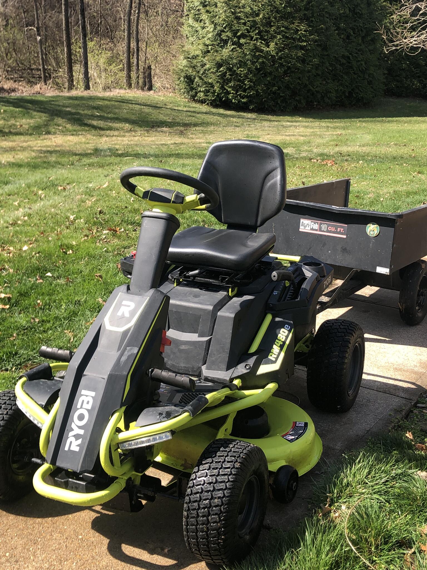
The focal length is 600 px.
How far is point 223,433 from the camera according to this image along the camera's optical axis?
2.66m

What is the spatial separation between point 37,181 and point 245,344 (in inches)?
265

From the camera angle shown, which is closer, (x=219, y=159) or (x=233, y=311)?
(x=233, y=311)

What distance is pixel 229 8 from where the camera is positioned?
19.4 m

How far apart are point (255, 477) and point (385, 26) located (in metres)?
23.1

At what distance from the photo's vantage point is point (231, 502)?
7.25 ft

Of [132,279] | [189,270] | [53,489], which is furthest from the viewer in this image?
[189,270]

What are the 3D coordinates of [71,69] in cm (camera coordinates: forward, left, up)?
(2336, 551, 835)

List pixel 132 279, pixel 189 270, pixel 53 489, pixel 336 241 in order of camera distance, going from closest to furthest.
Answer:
pixel 53 489, pixel 132 279, pixel 189 270, pixel 336 241

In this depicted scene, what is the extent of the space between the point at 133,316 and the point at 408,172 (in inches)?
377

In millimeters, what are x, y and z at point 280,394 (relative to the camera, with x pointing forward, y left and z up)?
(3818, -428, -695)

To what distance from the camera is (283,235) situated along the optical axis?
5.01m

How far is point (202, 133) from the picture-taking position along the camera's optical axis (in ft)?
49.3

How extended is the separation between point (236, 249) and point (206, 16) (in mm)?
19007

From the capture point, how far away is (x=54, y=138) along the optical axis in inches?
515

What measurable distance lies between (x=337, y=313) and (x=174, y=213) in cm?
300

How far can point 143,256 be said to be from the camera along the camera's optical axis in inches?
101

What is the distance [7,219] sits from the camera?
23.2ft

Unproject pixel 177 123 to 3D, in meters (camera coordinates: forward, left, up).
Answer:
(16.55, 0.98, 4.43)

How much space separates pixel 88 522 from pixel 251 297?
1.31 m

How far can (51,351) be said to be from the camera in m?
2.58

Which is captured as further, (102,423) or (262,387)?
(262,387)
